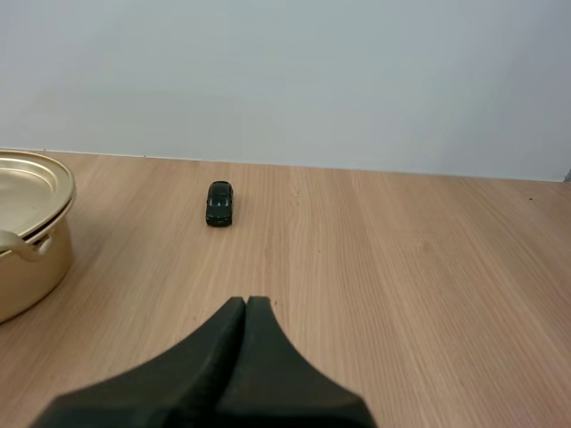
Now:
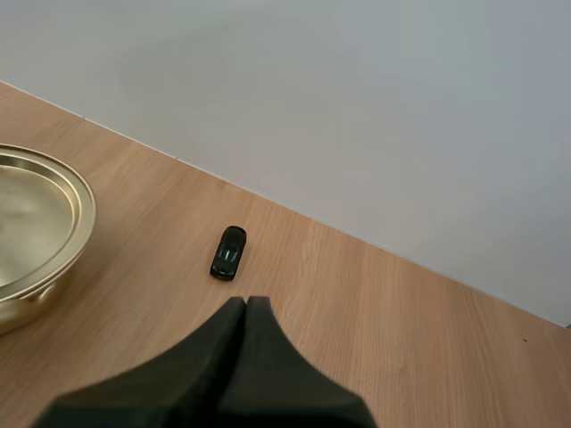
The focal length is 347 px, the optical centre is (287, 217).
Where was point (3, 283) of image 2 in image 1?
out of view
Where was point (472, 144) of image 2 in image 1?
[400, 26]
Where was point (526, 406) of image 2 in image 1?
[556, 243]
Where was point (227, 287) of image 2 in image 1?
[227, 232]
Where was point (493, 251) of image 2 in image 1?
[465, 127]
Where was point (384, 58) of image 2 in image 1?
out of view
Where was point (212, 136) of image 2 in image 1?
[170, 118]
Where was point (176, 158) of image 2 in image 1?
[144, 156]
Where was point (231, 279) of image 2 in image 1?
[230, 223]
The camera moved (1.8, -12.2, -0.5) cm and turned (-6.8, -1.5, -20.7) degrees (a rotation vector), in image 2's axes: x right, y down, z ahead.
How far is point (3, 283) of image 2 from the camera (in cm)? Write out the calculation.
Same point in image 1: out of view, so can't triangulate
Depth ≈ 22.9 cm
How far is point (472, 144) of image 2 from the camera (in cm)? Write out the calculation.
Same point in image 1: (400, 26)
Lens distortion: small
Without the rotation = (400, 26) rotated by (6.8, 1.5, 20.7) degrees = (491, 27)
Disparity in y = 27 - 144 = -117 px
Pixels from centre = 27 - 217 = -190 px
Depth = (focal length * move down - pixels from centre * move ahead) / disparity = (347 * (-12.2) - (-190) * (-0.5)) / (-117) = (-4233.4 - 95) / (-117) = -4328.4 / (-117) = 37.0 cm
